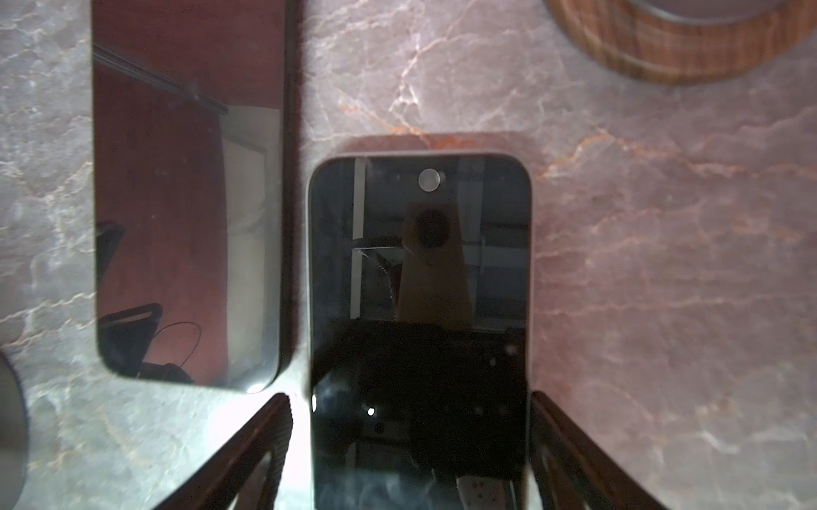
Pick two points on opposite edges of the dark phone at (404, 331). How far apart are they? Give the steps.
Real size ≈ 6.8 cm
Edges: (311, 332), (525, 331)
Size in the image = √((525 − 311)² + (332 − 331)²) = 214 px
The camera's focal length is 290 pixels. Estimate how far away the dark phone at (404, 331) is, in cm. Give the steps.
Depth = focal length × real size / size in the image = 290 × 6.8 / 214 = 9.2 cm
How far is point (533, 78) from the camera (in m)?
0.09
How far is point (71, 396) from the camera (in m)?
0.11
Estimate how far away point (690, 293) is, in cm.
9.2
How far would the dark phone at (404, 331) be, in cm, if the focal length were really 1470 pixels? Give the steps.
Depth = focal length × real size / size in the image = 1470 × 6.8 / 214 = 46.7 cm
